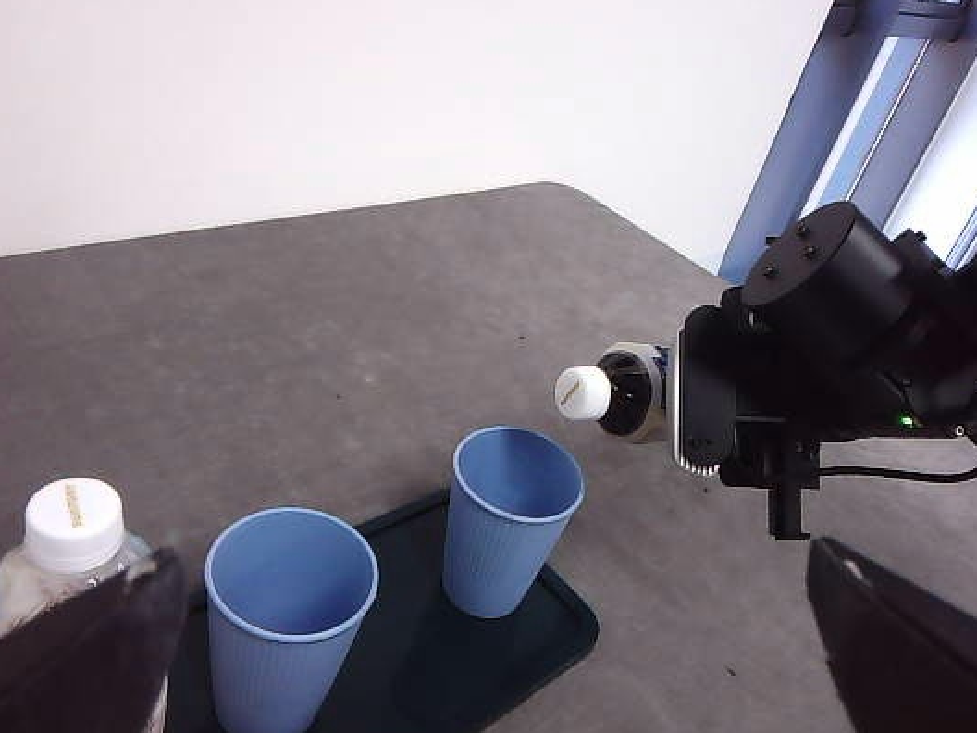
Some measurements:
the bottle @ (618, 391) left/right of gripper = right
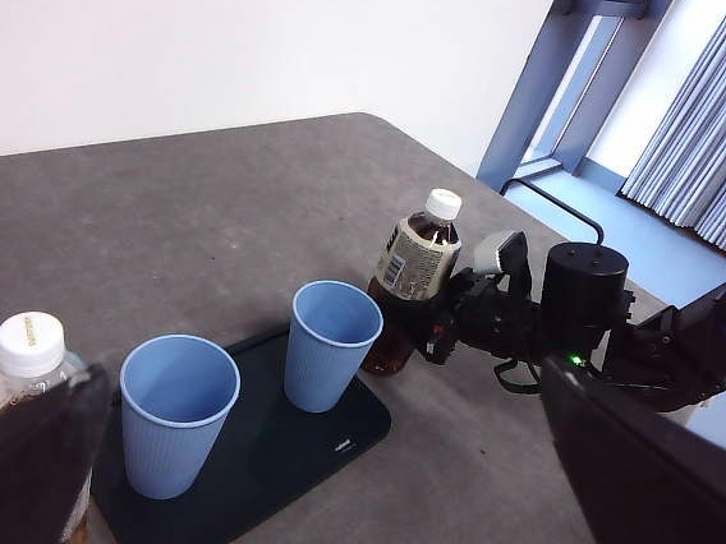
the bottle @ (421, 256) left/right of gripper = right
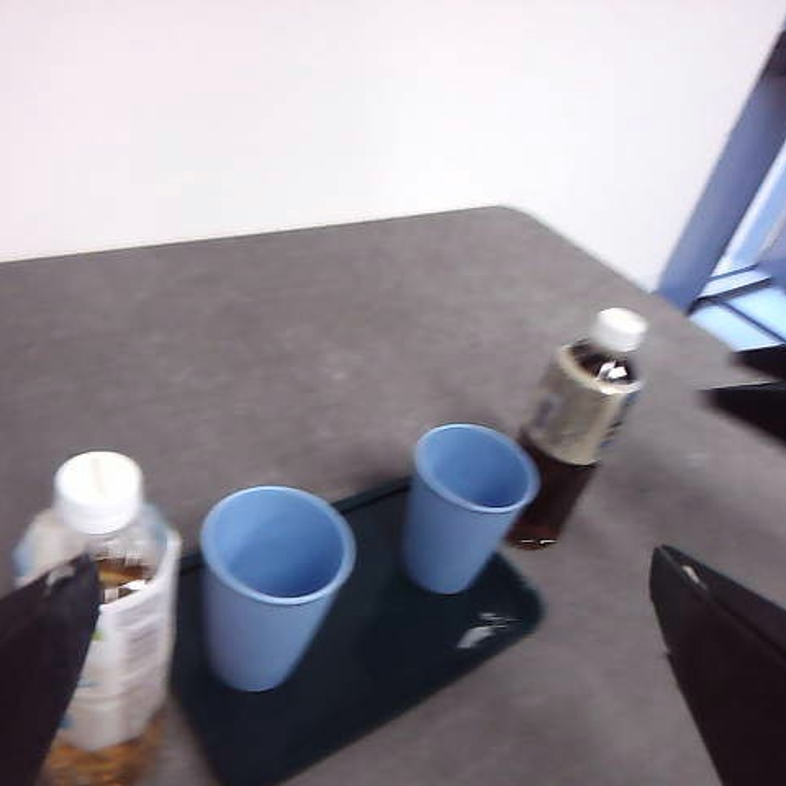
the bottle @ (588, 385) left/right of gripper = right
